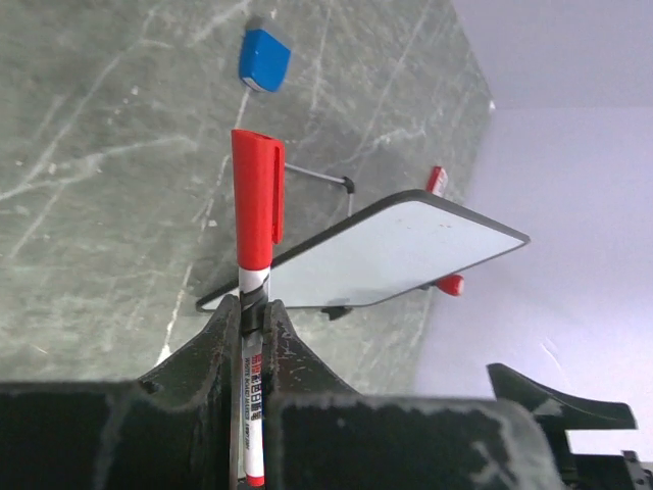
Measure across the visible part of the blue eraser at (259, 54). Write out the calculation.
True size ≈ 4.4 cm
Opposite edges: (240, 50), (287, 61)
Apparent size = √((287 − 240)² + (61 − 50)²) = 48 px
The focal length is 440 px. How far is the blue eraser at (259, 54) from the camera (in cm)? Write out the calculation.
Depth = focal length × true size ÷ apparent size = 440 × 4.4 ÷ 48 = 40.3 cm
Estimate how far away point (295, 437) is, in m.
0.03
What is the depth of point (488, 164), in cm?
90.4
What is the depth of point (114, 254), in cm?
33.0
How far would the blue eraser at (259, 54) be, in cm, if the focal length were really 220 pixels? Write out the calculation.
Depth = focal length × true size ÷ apparent size = 220 × 4.4 ÷ 48 = 20.2 cm
